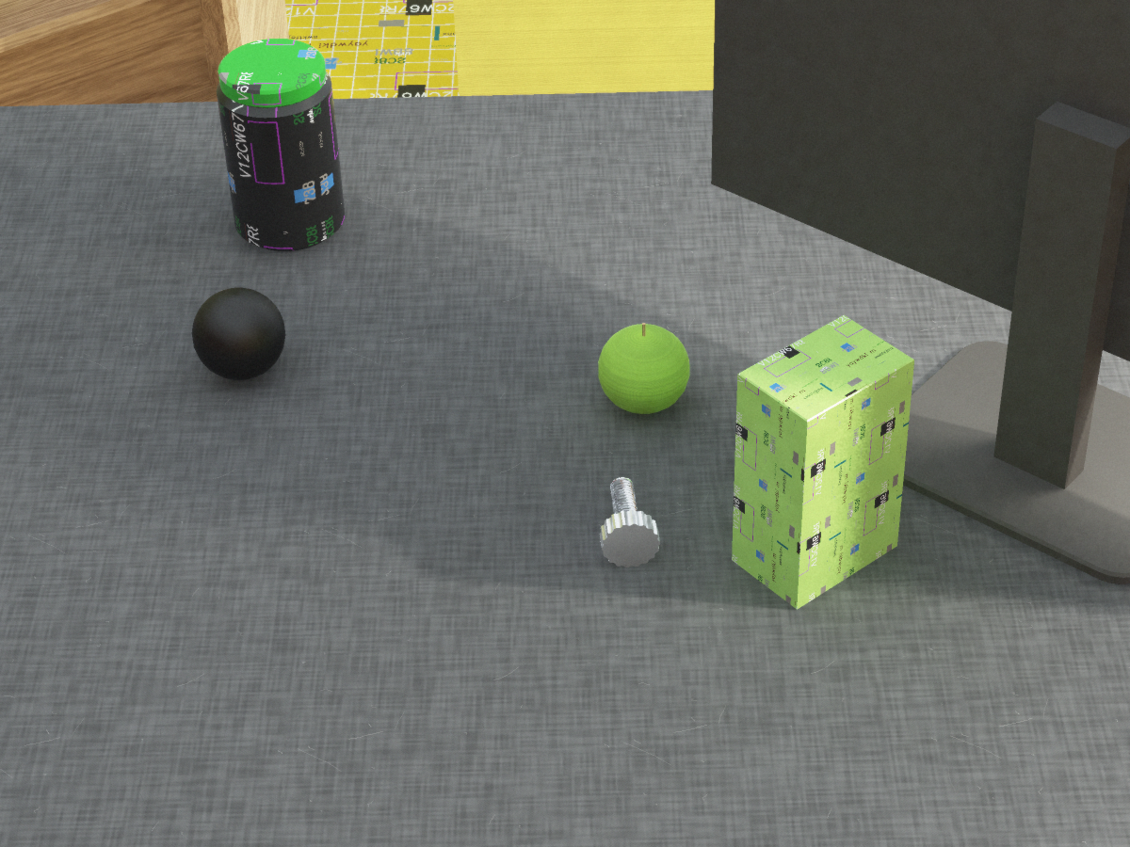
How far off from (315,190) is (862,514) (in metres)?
0.536

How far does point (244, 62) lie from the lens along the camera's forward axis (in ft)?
5.695

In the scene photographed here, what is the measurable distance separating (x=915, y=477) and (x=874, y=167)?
21.0 centimetres

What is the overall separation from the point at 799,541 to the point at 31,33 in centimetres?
142.2

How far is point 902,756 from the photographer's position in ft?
4.526

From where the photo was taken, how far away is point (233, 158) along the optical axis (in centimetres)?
175.4

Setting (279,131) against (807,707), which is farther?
(279,131)

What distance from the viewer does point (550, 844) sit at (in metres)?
1.334

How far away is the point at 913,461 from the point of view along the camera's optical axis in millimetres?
1572

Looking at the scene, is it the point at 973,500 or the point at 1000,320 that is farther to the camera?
the point at 1000,320

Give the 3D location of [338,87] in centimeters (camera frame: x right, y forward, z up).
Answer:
(-34.3, 349.4, 50.8)

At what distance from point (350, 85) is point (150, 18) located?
0.673 metres

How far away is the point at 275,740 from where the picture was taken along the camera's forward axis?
1401 millimetres

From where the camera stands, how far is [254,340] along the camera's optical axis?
1632 millimetres

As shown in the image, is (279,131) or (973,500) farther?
(279,131)

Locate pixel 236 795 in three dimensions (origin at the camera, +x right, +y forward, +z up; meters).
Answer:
(-0.194, 1.368, -0.221)

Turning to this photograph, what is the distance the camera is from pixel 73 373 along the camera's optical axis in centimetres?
168.5
